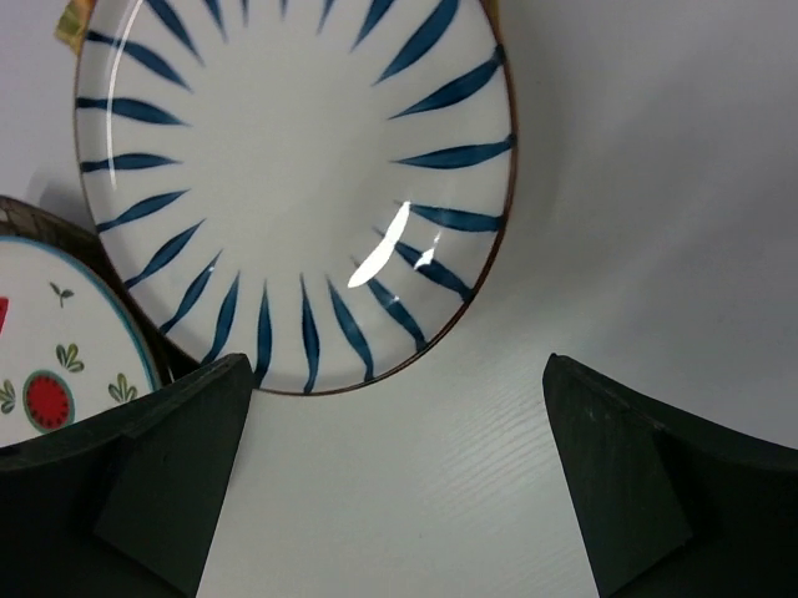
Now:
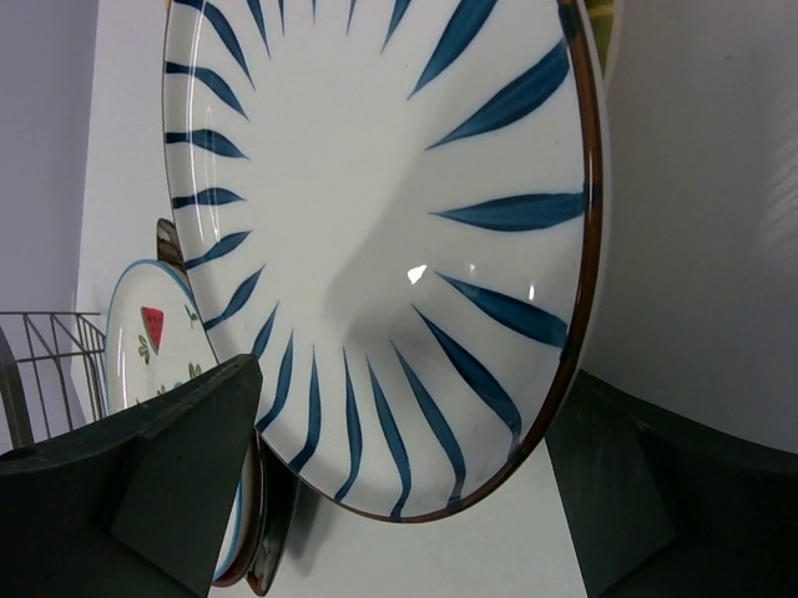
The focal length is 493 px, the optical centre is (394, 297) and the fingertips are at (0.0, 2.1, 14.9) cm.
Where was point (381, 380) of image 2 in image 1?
[340, 290]
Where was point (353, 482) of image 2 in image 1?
[315, 378]
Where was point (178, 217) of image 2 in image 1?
[88, 181]
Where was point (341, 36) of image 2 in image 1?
[310, 35]
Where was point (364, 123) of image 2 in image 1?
[330, 101]
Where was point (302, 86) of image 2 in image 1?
[264, 69]
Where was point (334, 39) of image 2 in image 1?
[304, 38]
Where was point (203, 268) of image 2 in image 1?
[120, 230]
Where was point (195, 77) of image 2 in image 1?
[122, 50]
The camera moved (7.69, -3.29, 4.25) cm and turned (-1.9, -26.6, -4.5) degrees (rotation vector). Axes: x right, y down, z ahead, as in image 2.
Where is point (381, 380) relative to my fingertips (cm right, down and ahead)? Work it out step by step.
Same point in image 1: (340, 290)
Lens distortion: small
With the camera's turn undone = (340, 290) rotated by (1.9, 26.6, 4.5) degrees = (578, 277)
Disparity in x = 578 - 381 = 197 px
Pixels from centre = 578 - 394 = 184 px
Depth = (focal length * move right - pixels from centre * move ahead) / disparity = (493 * 7.69 - 184 * 4.25) / 197 = (3791.17 - 782) / 197 = 3009.17 / 197 = 15.3 cm
Right of the camera = (x - centre x) * depth / focal length = (381 - 394) * 15.3 / 493 = -0.4 cm
Down from the camera = (y - centre y) * depth / focal length = (380 - 297) * 15.3 / 493 = 2.6 cm
From the fingertips = (right, down, depth) - fingertips = (-0.4, 2.6, 15.3) - (0.0, 2.1, 14.9) = (-0.4, 0.5, 0.4) cm
If I closed now, would that point be between the fingertips? yes
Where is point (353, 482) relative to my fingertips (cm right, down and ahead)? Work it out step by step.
Same point in image 1: (315, 378)
Lens distortion: small
With the camera's turn undone = (315, 378) rotated by (1.9, 26.6, 4.5) degrees = (543, 366)
Disparity in x = 543 - 353 = 190 px
Pixels from centre = 543 - 394 = 149 px
Depth = (focal length * move right - pixels from centre * move ahead) / disparity = (493 * 7.69 - 149 * 4.25) / 190 = (3791.17 - 633.25) / 190 = 3157.92 / 190 = 16.6 cm
Right of the camera = (x - centre x) * depth / focal length = (353 - 394) * 16.6 / 493 = -1.4 cm
Down from the camera = (y - centre y) * depth / focal length = (482 - 297) * 16.6 / 493 = 6.2 cm
From the fingertips = (right, down, depth) - fingertips = (-1.4, 6.2, 16.6) - (0.0, 2.1, 14.9) = (-1.4, 4.1, 1.7) cm
If I closed now, would that point be between the fingertips? no
